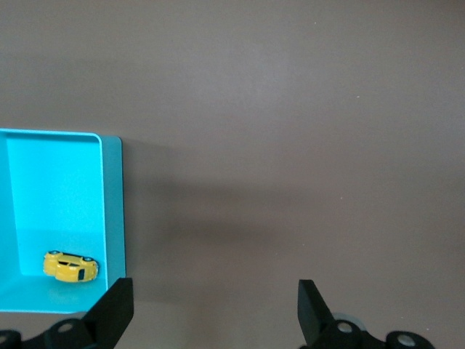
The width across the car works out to 50 mm.
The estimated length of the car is 102 mm.
